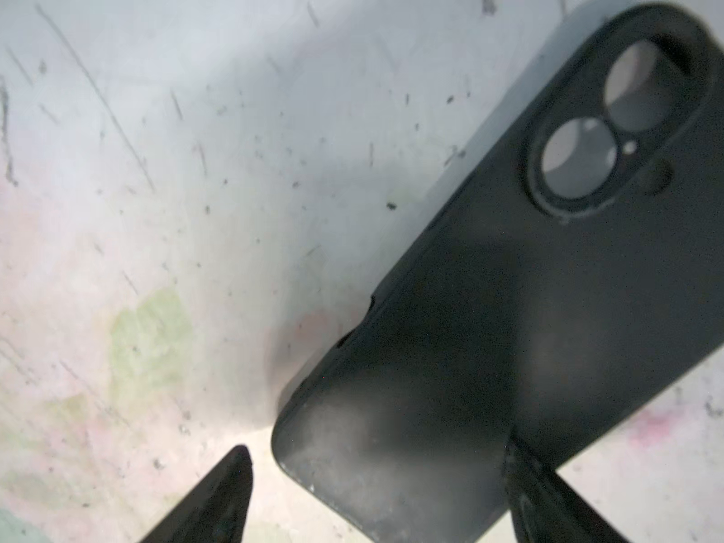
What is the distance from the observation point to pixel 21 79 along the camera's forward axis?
0.09m

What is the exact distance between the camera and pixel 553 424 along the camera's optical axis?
8.5 cm

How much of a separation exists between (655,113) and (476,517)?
115 millimetres

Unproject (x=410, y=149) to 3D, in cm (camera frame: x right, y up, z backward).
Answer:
(1.3, 3.1, -8.4)

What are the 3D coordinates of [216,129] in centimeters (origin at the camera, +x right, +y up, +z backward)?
(-4.1, 3.7, -8.9)

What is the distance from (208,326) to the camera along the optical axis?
0.10 meters

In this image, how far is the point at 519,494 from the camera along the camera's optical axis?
7.9cm

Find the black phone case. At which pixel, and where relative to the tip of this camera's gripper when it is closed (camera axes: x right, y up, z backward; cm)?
[589,282], offset (5.6, 5.2, 1.6)

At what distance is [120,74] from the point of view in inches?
3.52

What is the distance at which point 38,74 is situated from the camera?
9.2 centimetres

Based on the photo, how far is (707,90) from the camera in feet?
0.22

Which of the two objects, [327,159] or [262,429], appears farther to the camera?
[262,429]

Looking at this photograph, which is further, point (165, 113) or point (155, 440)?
point (155, 440)

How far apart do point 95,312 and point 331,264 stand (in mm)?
83

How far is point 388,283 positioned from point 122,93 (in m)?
0.09

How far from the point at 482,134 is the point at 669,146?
0.04 metres

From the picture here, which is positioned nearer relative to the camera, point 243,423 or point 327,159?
point 327,159

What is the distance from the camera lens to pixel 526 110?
7.3 centimetres
